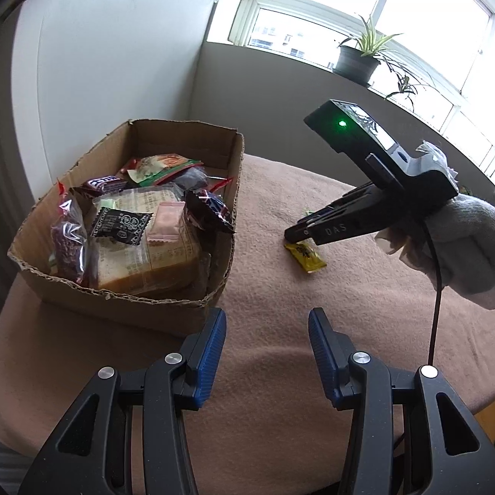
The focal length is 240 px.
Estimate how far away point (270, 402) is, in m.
0.143
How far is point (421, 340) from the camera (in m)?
0.217
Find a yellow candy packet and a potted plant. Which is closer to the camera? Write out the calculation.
Yellow candy packet: at (306, 257), depth ≈ 24.2 cm
Potted plant: at (360, 61), depth ≈ 51.3 cm
Compare the depths: 24.2 < 51.3
Closer: yellow candy packet
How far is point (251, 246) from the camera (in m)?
0.239
